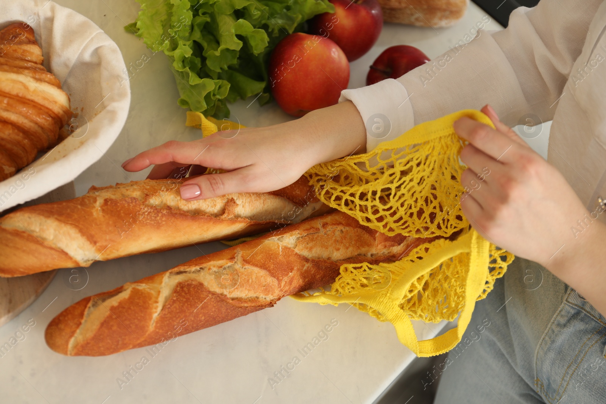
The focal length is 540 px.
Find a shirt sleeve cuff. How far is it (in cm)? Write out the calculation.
Location: (382, 110)
Edges: (363, 87), (401, 134)
Size in the image = sqrt((401 - 363)^2 + (134 - 87)^2) = 60 px
Real size: about 5.9 cm
Depth = focal length * real size / size in the image = 540 * 5.9 / 60 = 53.1 cm
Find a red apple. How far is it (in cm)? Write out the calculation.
Location: (307, 73)
Edges: (278, 105), (334, 42)
Size in the image = sqrt((334 - 278)^2 + (105 - 42)^2) = 84 px
Real size: about 9.0 cm
Depth = focal length * real size / size in the image = 540 * 9.0 / 84 = 57.9 cm
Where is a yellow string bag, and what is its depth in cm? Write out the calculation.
Location: (408, 209)
Edges: (197, 113), (463, 331)
Size in the image = sqrt((463 - 197)^2 + (331 - 113)^2) = 344 px
Real size: about 31.5 cm
Depth = focal length * real size / size in the image = 540 * 31.5 / 344 = 49.4 cm
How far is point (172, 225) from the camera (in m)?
0.448
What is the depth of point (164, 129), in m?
0.570
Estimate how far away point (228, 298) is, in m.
0.456
